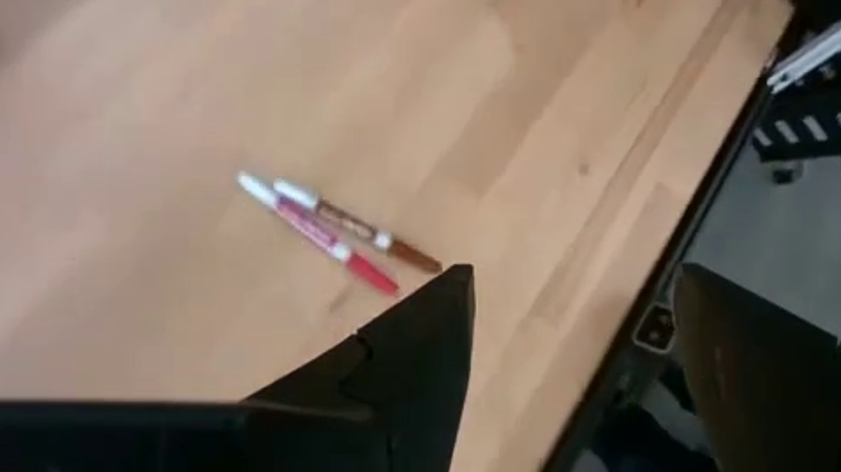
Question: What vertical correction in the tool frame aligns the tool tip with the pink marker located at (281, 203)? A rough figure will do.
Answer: 0.08 metres down.

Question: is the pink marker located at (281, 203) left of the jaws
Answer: Yes.

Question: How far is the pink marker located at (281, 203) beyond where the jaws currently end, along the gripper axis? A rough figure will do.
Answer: 0.26 metres.

